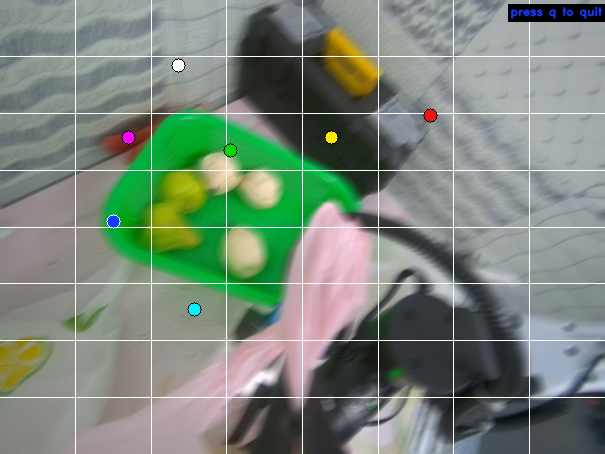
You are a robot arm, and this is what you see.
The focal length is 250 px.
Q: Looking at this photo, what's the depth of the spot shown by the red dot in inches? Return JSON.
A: {"value_in": 23.6}
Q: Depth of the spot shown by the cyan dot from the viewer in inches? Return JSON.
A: {"value_in": 15.9}
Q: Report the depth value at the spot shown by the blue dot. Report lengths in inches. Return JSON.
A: {"value_in": 12.6}
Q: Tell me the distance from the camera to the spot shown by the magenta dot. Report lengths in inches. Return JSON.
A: {"value_in": 17.4}
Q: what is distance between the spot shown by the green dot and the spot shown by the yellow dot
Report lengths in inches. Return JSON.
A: {"value_in": 7.9}
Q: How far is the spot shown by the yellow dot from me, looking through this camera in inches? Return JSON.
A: {"value_in": 20.4}
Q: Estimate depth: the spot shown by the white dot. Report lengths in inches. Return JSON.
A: {"value_in": 17.9}
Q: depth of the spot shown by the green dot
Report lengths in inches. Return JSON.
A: {"value_in": 18.8}
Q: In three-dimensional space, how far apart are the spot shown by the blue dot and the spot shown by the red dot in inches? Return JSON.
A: {"value_in": 25.7}
